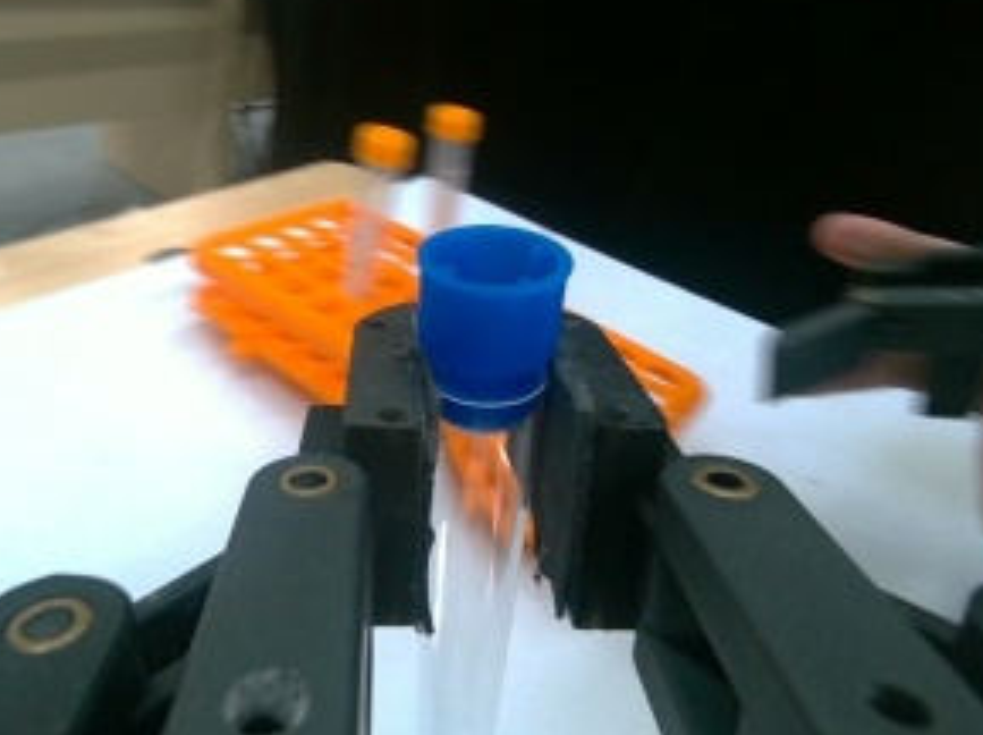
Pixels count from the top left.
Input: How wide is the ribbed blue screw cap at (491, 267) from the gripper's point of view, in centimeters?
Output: 1.7 centimeters
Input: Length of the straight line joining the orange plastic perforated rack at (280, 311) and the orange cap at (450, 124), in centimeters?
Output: 12.3 centimeters
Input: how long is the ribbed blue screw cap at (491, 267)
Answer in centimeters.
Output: 2.6 centimeters
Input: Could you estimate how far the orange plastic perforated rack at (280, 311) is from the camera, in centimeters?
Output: 34.7 centimeters
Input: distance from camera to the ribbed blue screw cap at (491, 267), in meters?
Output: 0.098 meters
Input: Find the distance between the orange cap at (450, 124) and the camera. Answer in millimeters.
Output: 359 millimeters
